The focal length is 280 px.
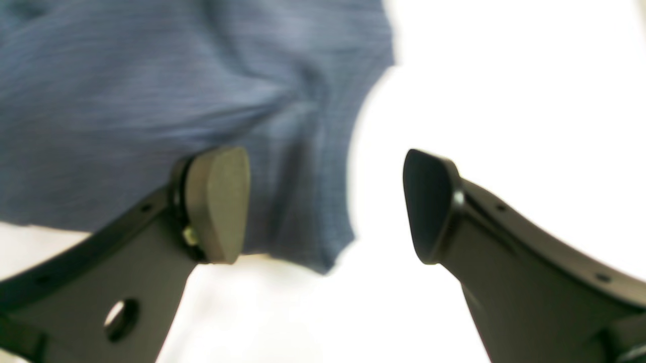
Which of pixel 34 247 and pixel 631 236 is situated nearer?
pixel 34 247

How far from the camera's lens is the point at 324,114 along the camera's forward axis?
202mm

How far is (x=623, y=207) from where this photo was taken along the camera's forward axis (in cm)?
25.6

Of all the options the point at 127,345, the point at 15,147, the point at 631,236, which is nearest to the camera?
the point at 127,345

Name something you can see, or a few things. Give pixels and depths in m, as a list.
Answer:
- table (504, 76): 0.243 m

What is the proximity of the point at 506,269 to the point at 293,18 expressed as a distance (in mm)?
209

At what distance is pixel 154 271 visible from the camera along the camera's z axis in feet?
0.24

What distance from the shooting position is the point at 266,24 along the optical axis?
0.20 m

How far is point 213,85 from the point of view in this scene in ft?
0.60

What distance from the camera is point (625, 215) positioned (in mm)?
255

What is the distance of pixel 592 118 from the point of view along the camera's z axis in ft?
0.85

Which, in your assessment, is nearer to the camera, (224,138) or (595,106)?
(224,138)

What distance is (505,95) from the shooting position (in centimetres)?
24.0

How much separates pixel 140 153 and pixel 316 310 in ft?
0.48

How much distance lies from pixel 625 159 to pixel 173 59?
1.324 ft

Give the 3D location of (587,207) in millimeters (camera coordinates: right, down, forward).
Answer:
(237, 24, 246)

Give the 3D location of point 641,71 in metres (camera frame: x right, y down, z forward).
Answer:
(0.334, -0.116, 0.283)

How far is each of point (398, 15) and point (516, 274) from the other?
0.753ft
